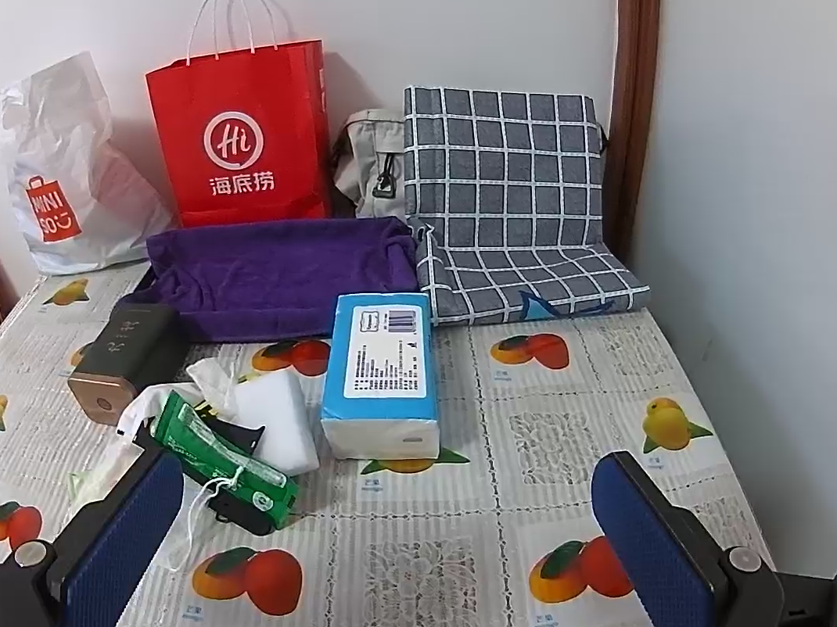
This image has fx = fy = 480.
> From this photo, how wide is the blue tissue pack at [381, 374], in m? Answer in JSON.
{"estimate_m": 0.089}
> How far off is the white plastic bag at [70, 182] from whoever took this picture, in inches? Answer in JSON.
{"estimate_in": 20.8}
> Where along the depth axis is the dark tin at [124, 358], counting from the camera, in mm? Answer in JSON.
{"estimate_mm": 400}
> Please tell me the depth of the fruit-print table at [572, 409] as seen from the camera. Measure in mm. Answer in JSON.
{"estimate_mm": 419}
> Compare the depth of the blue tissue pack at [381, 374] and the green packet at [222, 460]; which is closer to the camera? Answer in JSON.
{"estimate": "green packet"}
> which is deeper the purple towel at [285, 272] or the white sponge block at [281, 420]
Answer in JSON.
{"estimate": "purple towel"}
